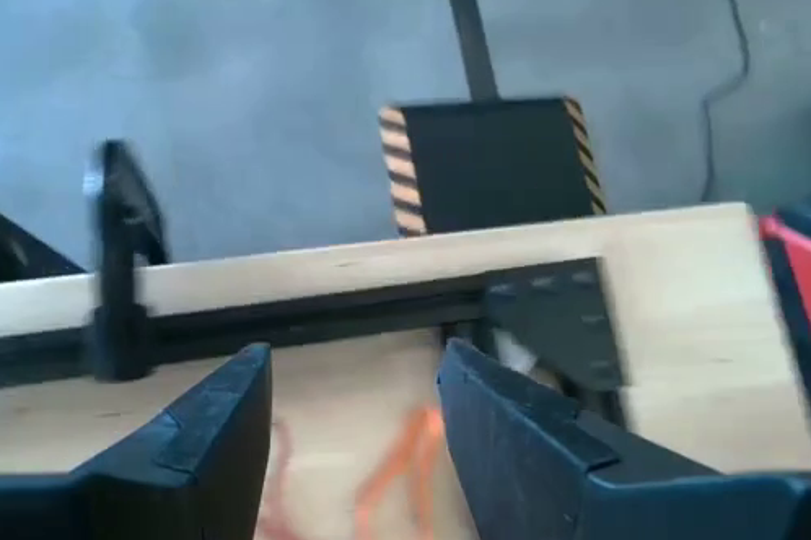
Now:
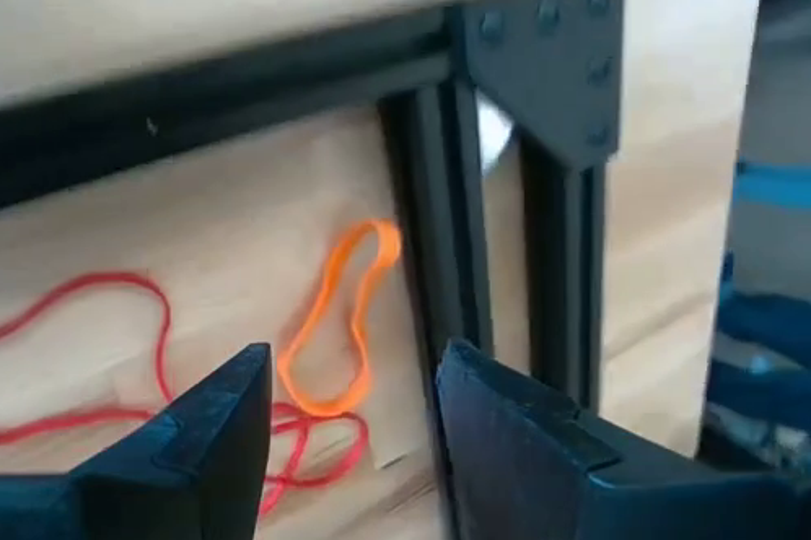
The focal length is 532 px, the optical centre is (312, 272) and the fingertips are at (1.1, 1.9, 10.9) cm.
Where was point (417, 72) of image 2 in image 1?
[457, 312]
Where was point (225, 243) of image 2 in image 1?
[330, 408]
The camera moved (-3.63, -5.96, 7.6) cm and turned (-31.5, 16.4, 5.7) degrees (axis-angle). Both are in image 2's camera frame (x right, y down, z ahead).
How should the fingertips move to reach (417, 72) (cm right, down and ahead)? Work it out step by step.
Same point in image 1: (457, 312)
Lens distortion: small
Without the rotation = (457, 312) rotated by (31.5, -16.4, -5.7) degrees = (293, -7)
Disparity in x = 293 - 417 = -124 px
Pixels from centre = 293 - 312 = -19 px
Depth = (focal length × move right - pixels from centre × move ahead) / disparity = (532 × (-3.63) - (-19) × 7.6) / (-124) = (-1931.16 - (-144.4)) / (-124) = -1786.76 / (-124) = 14.4 cm
Right of the camera = (x - centre x) × depth / focal length = (417 - 312) × 14.4 / 532 = 2.8 cm
Down from the camera = (y - centre y) × depth / focal length = (72 - 272) × 14.4 / 532 = -5.4 cm
From the fingertips = (right, down, depth) - fingertips = (2.8, -5.4, 14.4) - (1.1, 1.9, 10.9) = (1.7, -7.3, 3.5) cm
Is that point where the fingertips would close? no
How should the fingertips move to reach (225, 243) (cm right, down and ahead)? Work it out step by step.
Same point in image 1: (330, 408)
Lens distortion: small
Without the rotation = (330, 408) rotated by (31.5, -16.4, -5.7) degrees = (169, 111)
Disparity in y = 111 - 243 = -132 px
Pixels from centre = 111 - 272 = -161 px
Depth = (focal length × move down - pixels from centre × move ahead) / disparity = (532 × (-5.96) - (-161) × 7.6) / (-132) = (-3170.72 - (-1223.6)) / (-132) = -1947.12 / (-132) = 14.8 cm
Right of the camera = (x - centre x) × depth / focal length = (225 - 312) × 14.8 / 532 = -2.4 cm
Down from the camera = (y - centre y) × depth / focal length = (243 - 272) × 14.8 / 532 = -0.8 cm
From the fingertips = (right, down, depth) - fingertips = (-2.4, -0.8, 14.8) - (1.1, 1.9, 10.9) = (-3.5, -2.7, 3.9) cm
Is that point where the fingertips would close? no
